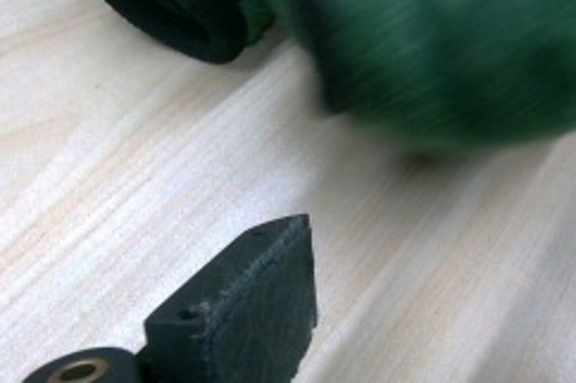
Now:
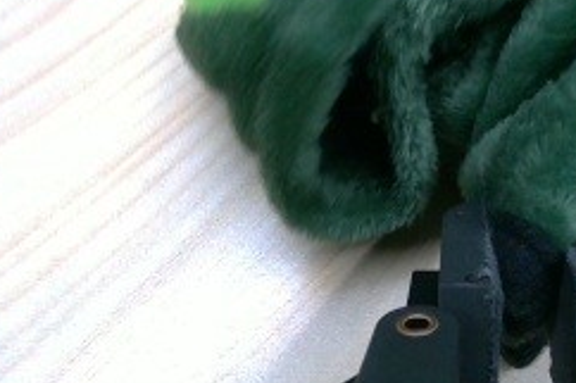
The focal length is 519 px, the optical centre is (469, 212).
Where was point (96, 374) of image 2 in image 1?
out of view
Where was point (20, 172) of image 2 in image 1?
out of view
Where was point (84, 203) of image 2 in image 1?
out of view
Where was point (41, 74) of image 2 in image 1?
out of view
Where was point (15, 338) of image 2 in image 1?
out of view
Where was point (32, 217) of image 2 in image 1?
out of view
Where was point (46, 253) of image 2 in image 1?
out of view
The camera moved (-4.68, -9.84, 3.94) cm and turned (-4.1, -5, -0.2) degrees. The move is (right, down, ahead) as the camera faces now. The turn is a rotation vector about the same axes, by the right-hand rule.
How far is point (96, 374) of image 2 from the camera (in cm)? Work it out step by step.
Match in image 1: out of view, so can't triangulate
Depth ≈ 10.9 cm
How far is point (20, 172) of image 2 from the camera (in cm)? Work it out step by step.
Match in image 1: out of view, so can't triangulate
Depth ≈ 12.4 cm
